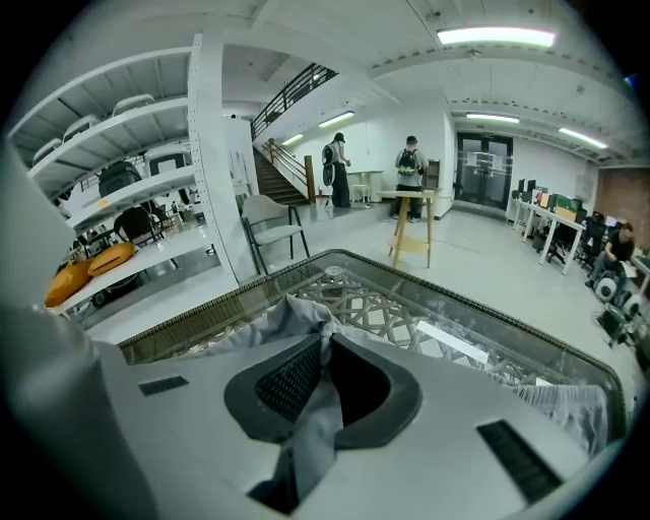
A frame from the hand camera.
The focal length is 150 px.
What is the distance between the camera and point (288, 226)?
Answer: 5 feet
Taking point (441, 256) as the closer one, how much farther is point (451, 217)?
Answer: 5 feet
What's the as-the-crow-flies distance from point (441, 256) to point (423, 151)?
Answer: 8 feet
Estimate how far from the lens point (310, 164) is.
Answer: 12 feet
is point (368, 151) behind point (423, 151) depth-wise
Reply YES or NO.
Answer: YES
Tell me the distance from the viewpoint to point (356, 128).
Answer: 11 feet
Point (288, 226) to point (356, 128), how far?
Answer: 13 feet
From point (310, 164), how far is point (451, 217)?
Answer: 12 feet
